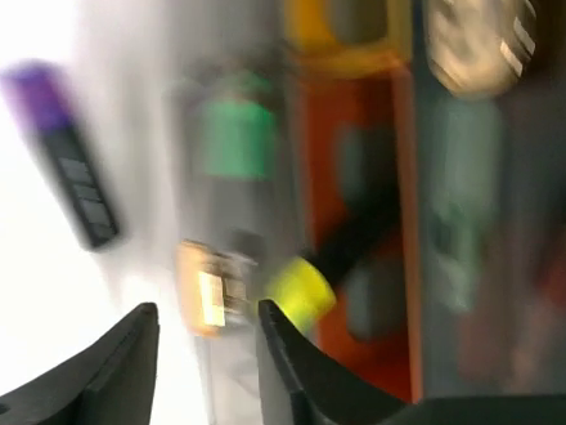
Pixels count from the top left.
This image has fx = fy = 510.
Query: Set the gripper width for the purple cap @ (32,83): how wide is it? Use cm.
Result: 2.4 centimeters
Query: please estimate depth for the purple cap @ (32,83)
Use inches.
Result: 10.5 inches
